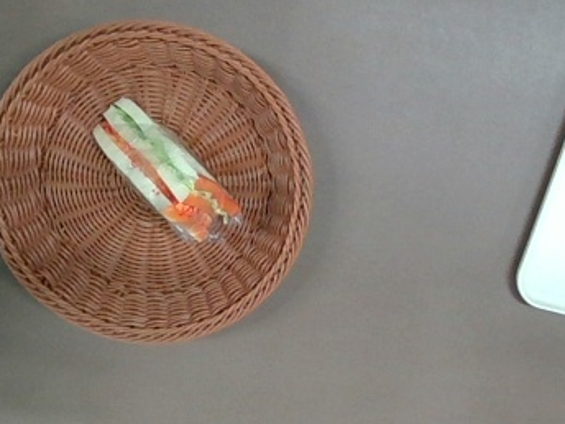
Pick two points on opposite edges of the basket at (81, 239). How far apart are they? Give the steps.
True size ~ 28.8 cm
Edge pixels: (146, 22), (146, 341)
Size in pixels = 341 - 22 = 319 px
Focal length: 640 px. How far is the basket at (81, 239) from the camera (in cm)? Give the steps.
Distance from the camera = focal length * true size / size in pixels = 640 * 28.8 / 319 = 57.8 cm
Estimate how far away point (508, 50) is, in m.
0.616
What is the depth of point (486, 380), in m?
0.684
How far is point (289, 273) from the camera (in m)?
0.649
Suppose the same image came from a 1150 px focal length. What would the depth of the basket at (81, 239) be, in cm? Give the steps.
Distance from the camera = focal length * true size / size in pixels = 1150 * 28.8 / 319 = 103.8 cm
